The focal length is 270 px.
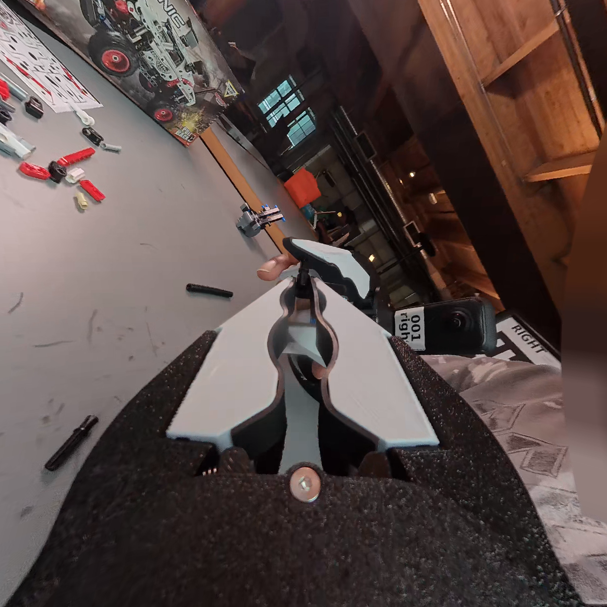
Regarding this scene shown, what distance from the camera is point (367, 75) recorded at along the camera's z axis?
4.36 meters

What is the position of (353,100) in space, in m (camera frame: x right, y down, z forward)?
(0.891, -3.643, 4.976)

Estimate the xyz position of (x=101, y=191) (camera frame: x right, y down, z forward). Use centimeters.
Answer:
(-17.0, -9.3, 23.1)

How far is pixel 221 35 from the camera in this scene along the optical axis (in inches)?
103.32

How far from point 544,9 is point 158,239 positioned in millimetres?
4097

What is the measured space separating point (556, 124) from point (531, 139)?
0.37 meters

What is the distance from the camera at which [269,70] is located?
4404 millimetres

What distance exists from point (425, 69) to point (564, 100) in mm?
1550

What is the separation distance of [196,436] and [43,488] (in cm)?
9.2

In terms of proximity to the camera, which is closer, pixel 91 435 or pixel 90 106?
pixel 91 435

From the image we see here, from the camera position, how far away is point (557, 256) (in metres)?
3.69

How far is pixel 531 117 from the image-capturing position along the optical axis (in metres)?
3.26

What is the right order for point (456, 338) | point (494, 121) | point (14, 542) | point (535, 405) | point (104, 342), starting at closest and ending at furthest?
point (14, 542) < point (104, 342) < point (456, 338) < point (535, 405) < point (494, 121)

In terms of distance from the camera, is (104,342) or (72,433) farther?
(104,342)

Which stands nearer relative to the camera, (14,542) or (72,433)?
(14,542)

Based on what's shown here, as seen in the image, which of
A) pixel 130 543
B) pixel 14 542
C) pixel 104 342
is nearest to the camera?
pixel 130 543

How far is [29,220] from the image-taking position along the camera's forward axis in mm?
159

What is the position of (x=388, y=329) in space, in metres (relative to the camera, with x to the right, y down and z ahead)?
(0.079, 0.025, 0.252)

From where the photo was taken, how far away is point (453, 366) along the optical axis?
15.48 inches

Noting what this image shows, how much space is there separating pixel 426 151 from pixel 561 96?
1.36 metres

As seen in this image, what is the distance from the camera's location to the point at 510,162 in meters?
3.44

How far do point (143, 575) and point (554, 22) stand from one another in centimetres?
370.2

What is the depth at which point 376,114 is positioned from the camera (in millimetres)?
5029
